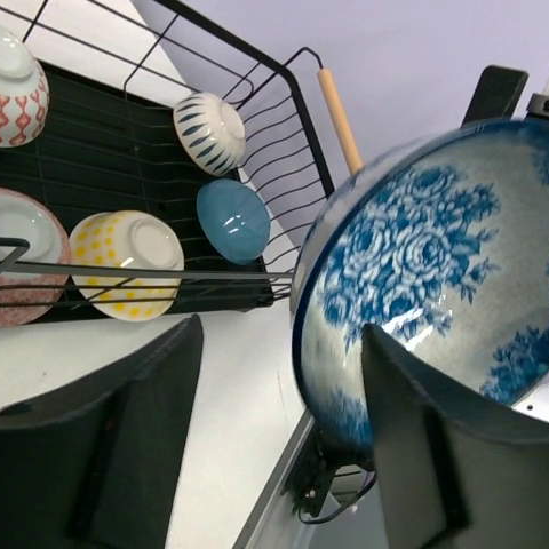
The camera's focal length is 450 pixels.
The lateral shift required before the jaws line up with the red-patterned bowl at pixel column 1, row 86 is 24.9 cm left.
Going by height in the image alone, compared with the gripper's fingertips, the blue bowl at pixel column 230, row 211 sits higher.
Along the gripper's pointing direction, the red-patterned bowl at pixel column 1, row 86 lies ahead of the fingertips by 27.7 cm.
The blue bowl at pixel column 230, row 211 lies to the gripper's left.
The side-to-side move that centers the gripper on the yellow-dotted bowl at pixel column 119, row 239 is 16.2 cm left.
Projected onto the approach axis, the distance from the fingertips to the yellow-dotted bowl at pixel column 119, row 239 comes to 20.4 cm.
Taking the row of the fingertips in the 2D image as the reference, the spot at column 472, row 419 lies below it.
